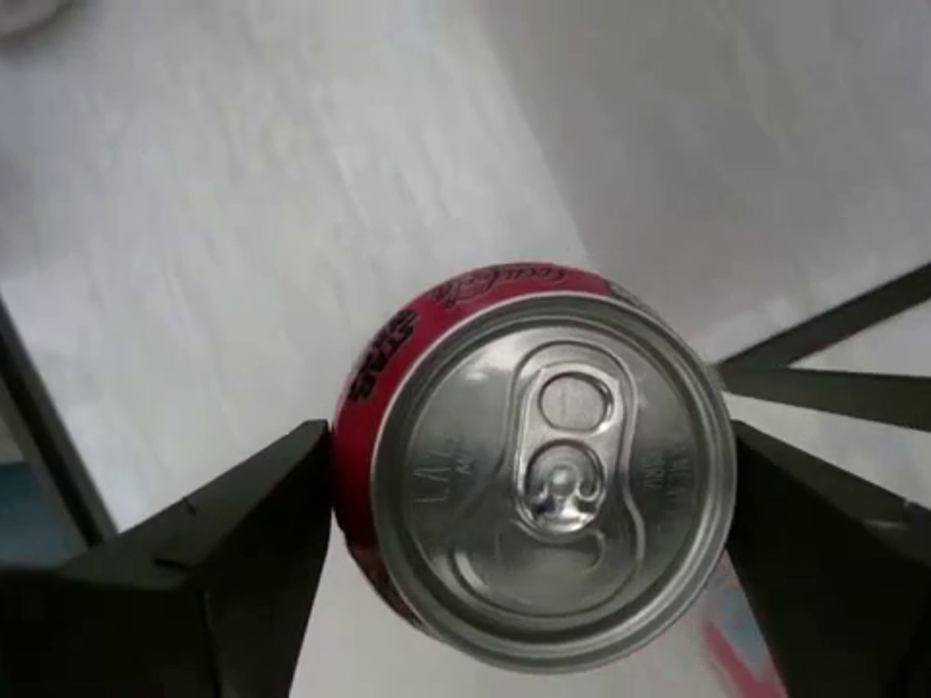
[INFO] the can @ (534, 435) width across (mm): 62
